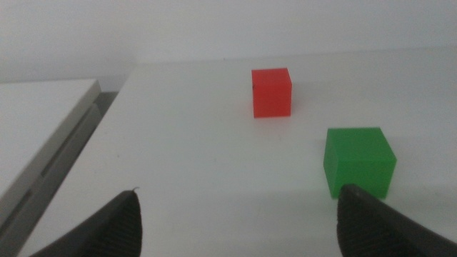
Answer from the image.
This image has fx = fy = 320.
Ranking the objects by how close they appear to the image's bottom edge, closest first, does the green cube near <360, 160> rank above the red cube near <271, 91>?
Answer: Yes.
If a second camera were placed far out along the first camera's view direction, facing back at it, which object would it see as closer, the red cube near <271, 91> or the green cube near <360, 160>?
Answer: The red cube.
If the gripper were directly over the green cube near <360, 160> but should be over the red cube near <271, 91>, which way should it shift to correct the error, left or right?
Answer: Left.
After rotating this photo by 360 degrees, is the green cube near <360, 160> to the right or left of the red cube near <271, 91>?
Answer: Right.
